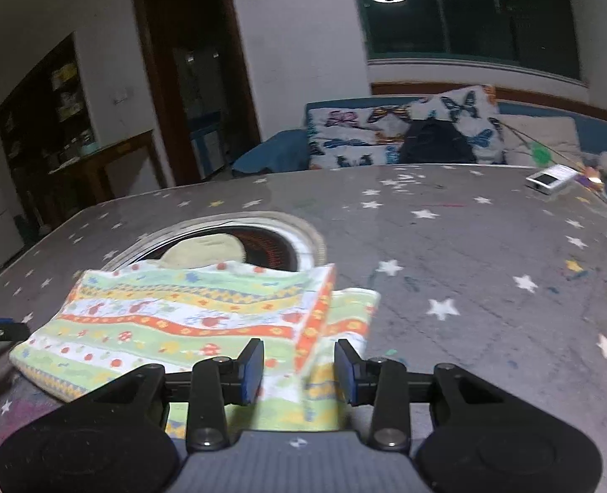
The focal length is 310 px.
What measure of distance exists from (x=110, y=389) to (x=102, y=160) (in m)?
2.20

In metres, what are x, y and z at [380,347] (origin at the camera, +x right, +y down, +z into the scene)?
(0.050, 0.065, 0.189)

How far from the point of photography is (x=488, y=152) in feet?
4.76

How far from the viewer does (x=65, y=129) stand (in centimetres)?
246.5

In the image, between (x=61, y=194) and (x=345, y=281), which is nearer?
(x=345, y=281)

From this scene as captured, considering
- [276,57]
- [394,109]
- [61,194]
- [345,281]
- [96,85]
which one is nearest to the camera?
[345,281]

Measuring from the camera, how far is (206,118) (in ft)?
9.99

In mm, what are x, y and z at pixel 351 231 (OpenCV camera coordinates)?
(51, -16, 333)

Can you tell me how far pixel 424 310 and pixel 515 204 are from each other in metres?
0.26

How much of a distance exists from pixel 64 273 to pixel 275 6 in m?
2.01

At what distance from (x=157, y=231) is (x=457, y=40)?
2721 mm

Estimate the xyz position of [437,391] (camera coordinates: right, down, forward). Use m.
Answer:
(0.038, 0.040, 0.075)

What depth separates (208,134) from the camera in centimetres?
308.0

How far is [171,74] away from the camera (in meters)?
2.14

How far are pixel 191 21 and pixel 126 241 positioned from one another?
10.547 feet

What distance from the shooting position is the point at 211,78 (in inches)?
143.93

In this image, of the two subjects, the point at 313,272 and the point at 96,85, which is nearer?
the point at 313,272

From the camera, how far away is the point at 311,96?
186.4 cm

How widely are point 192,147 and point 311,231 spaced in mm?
2527

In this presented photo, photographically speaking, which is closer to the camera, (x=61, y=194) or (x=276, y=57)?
(x=276, y=57)

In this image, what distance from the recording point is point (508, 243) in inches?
10.58

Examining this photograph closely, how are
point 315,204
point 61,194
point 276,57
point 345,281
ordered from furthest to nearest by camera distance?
point 61,194
point 276,57
point 315,204
point 345,281

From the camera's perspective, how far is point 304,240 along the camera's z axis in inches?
13.13
